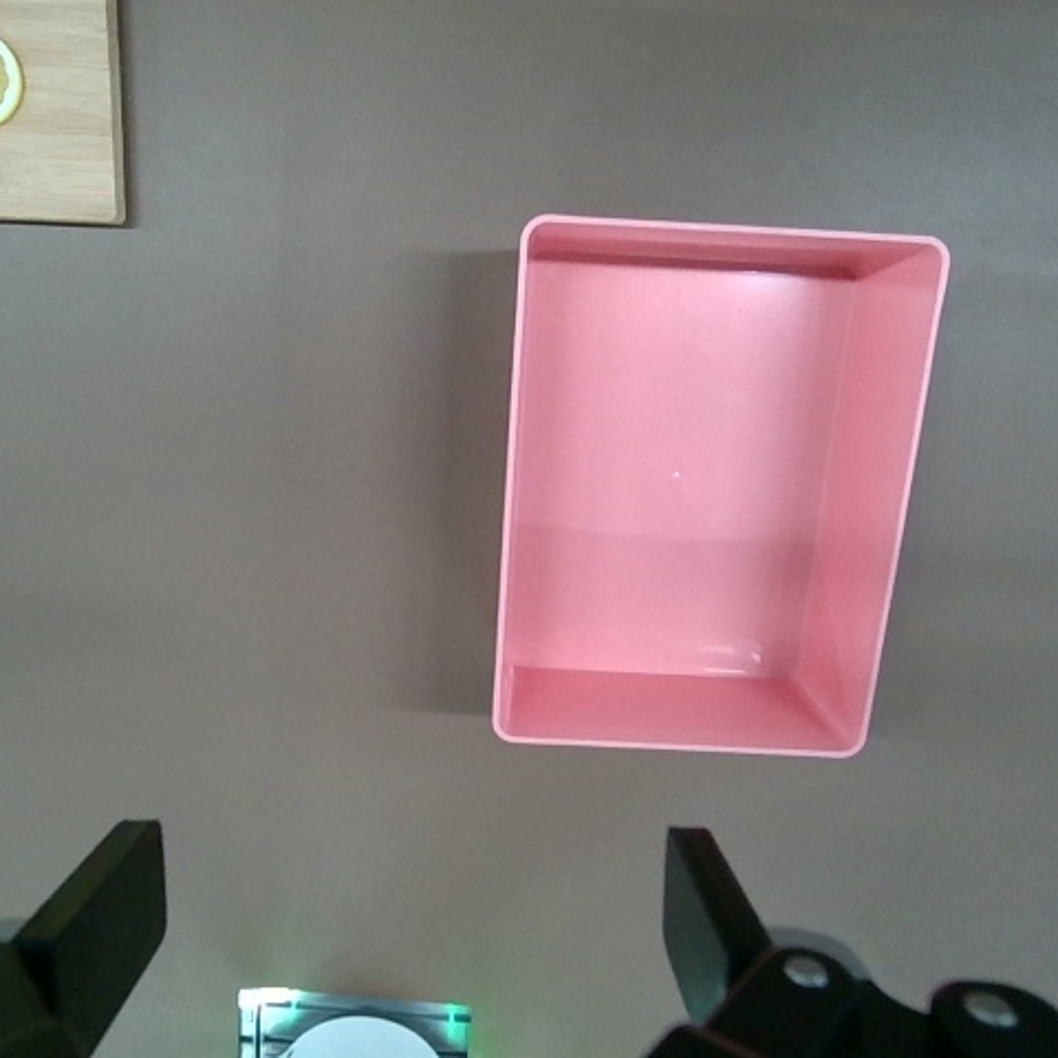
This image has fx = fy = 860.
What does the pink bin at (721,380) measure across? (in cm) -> 25.5 cm
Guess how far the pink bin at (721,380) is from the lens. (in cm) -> 58.5 cm
